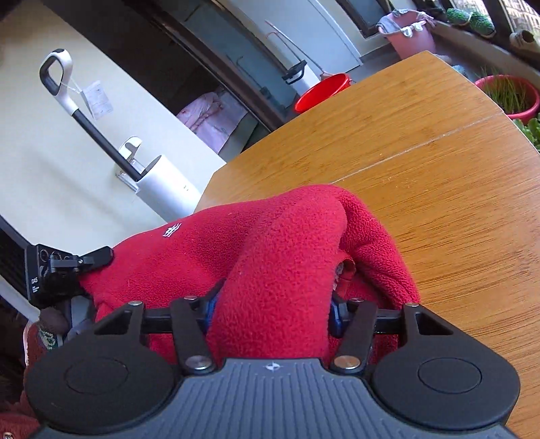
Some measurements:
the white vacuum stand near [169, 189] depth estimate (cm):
59.4
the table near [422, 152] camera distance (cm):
20.3
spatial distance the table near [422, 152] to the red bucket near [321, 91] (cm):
126.3
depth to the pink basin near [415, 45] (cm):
117.7
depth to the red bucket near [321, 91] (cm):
124.7
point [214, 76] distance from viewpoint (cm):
146.5
